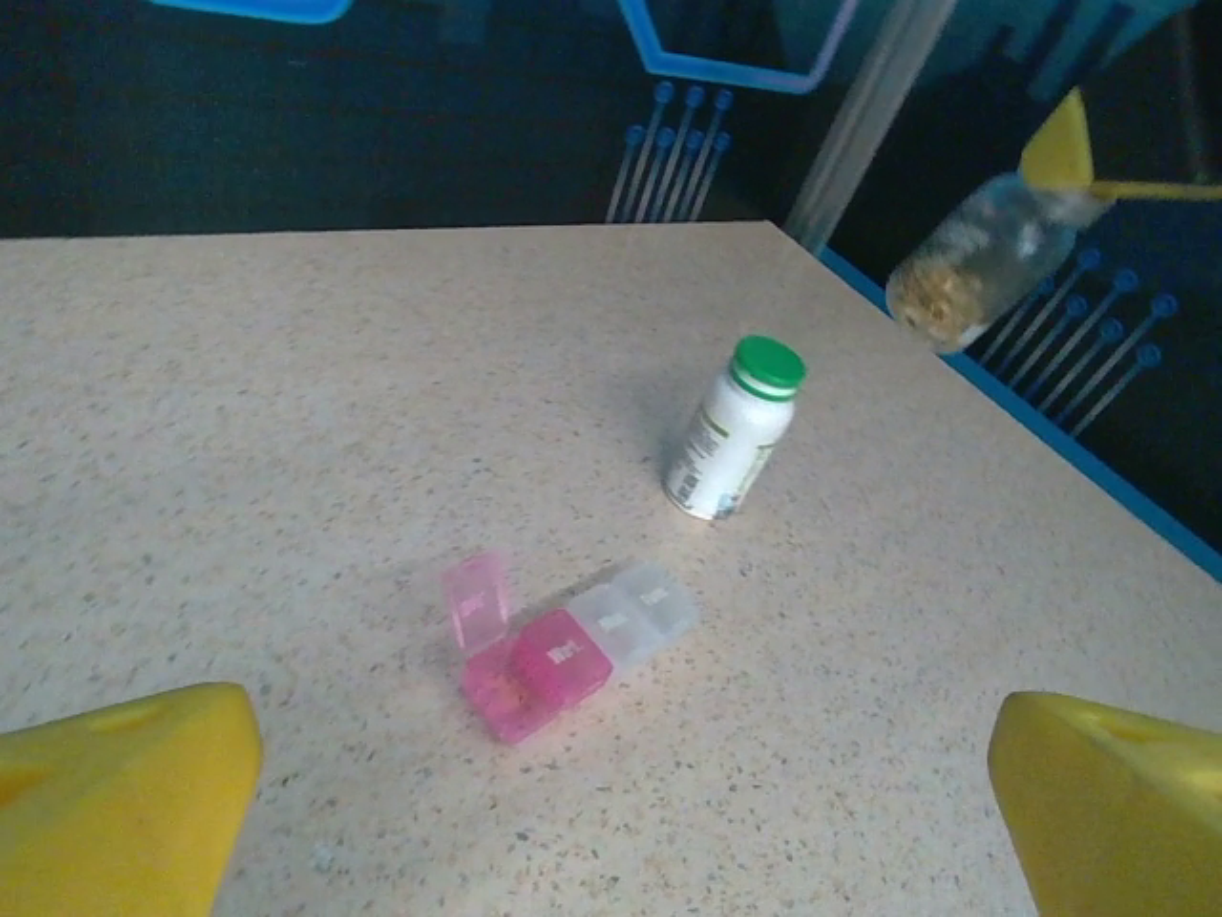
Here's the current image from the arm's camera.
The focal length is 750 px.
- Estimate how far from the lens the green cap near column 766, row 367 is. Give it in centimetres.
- 39 cm.
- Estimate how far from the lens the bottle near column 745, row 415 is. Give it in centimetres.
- 40 cm.
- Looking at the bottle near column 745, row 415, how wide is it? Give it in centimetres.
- Roughly 5 cm.
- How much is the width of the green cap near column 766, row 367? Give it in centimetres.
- Something like 4 cm.
